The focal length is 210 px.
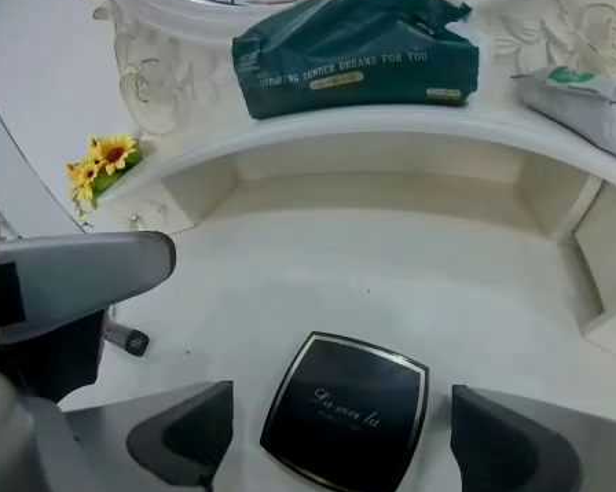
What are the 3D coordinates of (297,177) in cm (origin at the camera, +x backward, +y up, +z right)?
(-27.4, 8.9, -1.4)

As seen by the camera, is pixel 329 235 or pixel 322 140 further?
pixel 322 140

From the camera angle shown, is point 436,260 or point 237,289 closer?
point 436,260

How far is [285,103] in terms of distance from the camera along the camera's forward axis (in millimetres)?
135

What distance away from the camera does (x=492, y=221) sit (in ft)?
0.466

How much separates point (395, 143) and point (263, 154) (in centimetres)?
16.6

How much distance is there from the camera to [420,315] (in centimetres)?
10.7

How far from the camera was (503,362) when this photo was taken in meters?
0.071

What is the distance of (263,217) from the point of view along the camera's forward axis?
0.226m

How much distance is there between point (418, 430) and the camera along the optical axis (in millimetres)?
54

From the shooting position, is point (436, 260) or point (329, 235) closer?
point (436, 260)

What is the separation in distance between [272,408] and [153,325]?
0.491 feet

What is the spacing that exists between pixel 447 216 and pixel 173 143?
37.5cm

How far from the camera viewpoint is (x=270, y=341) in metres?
0.122

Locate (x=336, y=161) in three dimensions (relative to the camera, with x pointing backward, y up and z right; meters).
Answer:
(-0.252, 0.104, 0.032)

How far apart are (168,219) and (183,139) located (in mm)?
128

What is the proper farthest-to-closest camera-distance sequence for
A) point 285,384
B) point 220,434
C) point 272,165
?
point 272,165, point 285,384, point 220,434

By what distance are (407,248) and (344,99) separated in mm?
110

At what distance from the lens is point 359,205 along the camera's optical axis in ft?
0.653

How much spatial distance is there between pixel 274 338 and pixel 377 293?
0.238ft

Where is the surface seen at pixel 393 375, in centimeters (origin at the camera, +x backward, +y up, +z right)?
(-7.4, -5.6, 3.7)

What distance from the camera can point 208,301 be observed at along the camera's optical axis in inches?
6.35

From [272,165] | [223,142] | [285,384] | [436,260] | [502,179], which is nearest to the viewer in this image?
[285,384]
